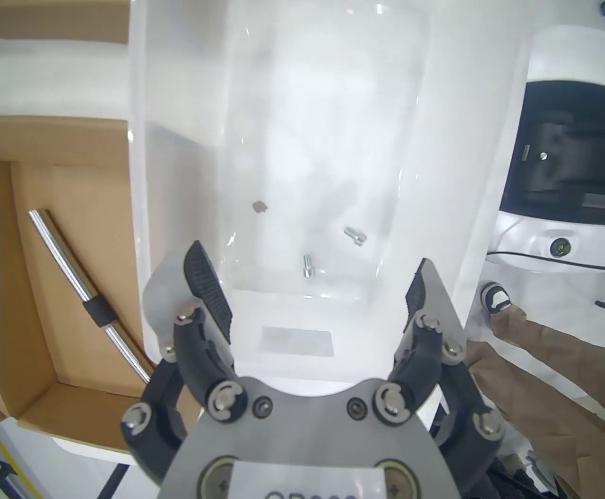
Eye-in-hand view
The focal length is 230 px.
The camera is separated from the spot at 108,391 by 264 mm.
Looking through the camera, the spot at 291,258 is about 236 mm away.
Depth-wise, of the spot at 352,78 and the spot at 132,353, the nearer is the spot at 352,78.
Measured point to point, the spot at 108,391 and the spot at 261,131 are 352 mm apart.
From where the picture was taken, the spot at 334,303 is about 252 mm away.
